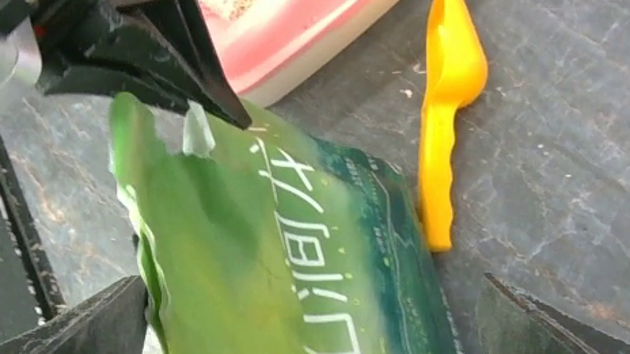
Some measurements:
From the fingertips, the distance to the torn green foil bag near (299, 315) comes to 11.1cm.
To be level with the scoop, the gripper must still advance 29.0cm.
